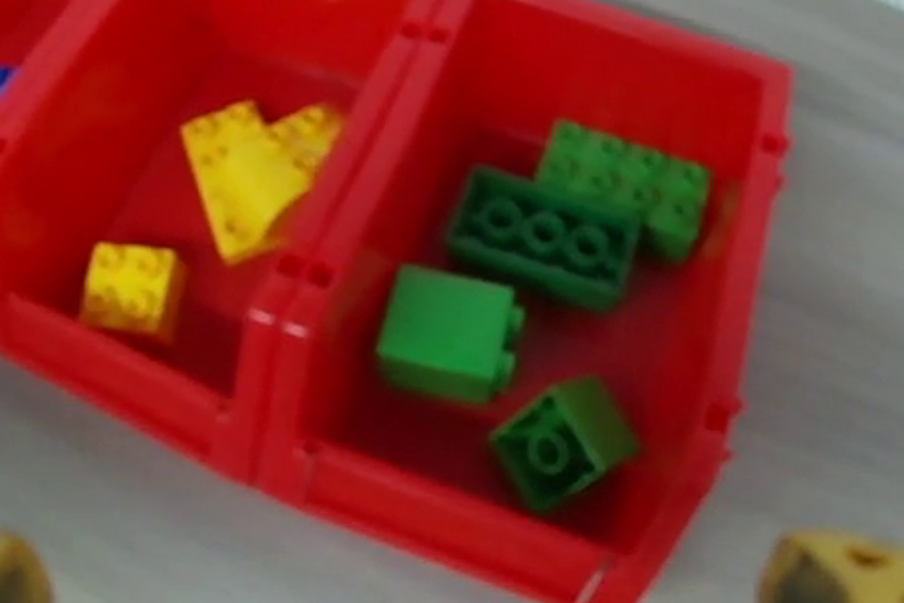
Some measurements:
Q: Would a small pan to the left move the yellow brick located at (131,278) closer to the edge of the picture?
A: no
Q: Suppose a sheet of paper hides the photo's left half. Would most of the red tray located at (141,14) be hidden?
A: yes
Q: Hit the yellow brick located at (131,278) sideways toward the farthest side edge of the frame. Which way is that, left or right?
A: right
